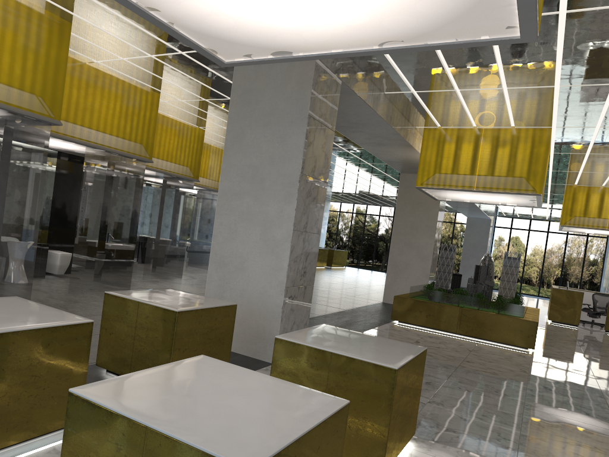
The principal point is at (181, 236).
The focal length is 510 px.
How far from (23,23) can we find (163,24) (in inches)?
216

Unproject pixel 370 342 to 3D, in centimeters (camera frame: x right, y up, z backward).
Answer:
(221, -124, -593)

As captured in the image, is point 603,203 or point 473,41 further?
point 603,203

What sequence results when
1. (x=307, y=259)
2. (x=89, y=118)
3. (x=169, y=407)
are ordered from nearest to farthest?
(x=169, y=407) < (x=307, y=259) < (x=89, y=118)

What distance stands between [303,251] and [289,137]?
6.77ft

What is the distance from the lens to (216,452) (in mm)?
2538

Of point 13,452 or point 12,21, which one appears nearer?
point 13,452

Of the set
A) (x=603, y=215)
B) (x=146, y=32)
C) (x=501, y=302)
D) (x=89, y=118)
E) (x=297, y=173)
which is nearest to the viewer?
(x=297, y=173)

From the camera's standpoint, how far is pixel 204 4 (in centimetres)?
437

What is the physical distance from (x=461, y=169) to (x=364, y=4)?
1221cm

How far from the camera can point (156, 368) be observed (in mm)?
3824

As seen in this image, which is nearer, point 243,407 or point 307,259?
point 243,407

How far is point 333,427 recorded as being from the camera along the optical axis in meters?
3.40

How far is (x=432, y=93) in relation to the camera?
11.6 metres

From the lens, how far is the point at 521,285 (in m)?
39.3

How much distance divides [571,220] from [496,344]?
11.4 m

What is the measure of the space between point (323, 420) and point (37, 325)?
8.78 ft

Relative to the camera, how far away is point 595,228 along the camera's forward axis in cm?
2101

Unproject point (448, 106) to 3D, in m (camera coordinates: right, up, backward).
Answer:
(6.58, 3.18, -12.48)

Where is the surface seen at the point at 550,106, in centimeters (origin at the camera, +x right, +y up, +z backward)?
(834, 292, -1145)

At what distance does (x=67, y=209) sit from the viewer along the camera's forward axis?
16614 millimetres

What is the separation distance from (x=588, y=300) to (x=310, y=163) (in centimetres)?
2237

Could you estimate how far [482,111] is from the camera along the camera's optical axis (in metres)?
12.5
